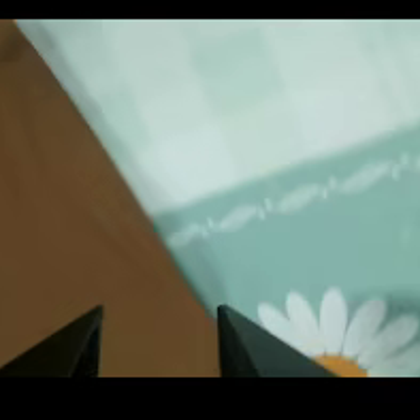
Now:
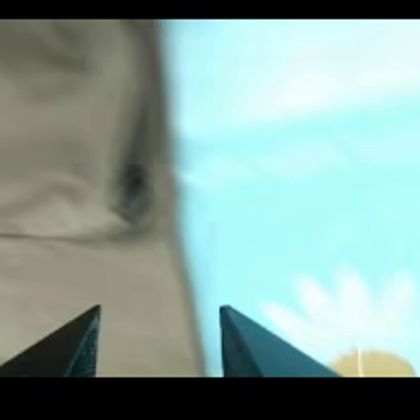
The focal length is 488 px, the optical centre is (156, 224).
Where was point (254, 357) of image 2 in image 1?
on the gripper
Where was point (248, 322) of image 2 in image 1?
on the gripper
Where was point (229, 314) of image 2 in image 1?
on the gripper
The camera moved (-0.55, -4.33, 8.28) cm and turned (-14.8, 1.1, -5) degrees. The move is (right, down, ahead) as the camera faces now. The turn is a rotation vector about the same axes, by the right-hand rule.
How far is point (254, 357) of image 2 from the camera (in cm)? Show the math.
Match in image 1: it moves with the camera, so can't triangulate
Depth by eye ~ 15.1 cm
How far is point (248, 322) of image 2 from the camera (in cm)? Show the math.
Match in image 1: it moves with the camera, so can't triangulate
Depth by eye ~ 17.6 cm
